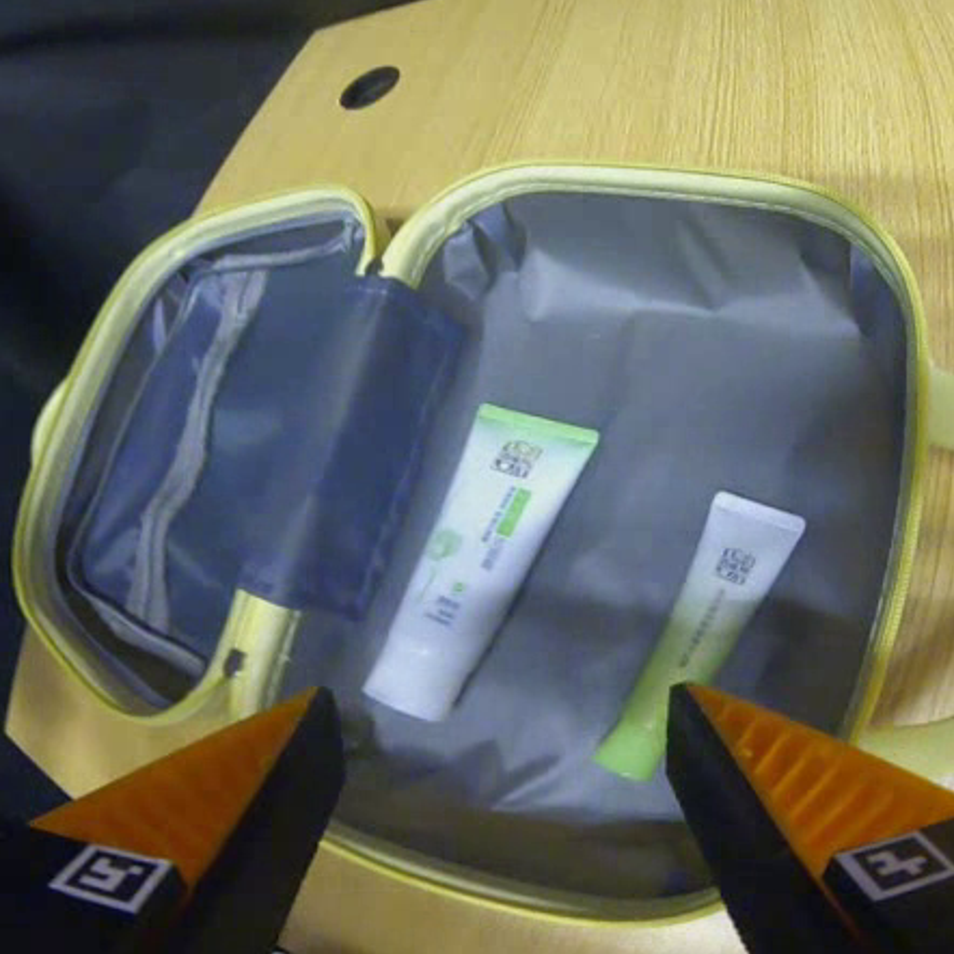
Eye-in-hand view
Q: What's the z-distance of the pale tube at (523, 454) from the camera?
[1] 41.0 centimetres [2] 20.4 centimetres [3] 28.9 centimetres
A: 3
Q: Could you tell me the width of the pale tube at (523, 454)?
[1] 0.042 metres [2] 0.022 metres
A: 1
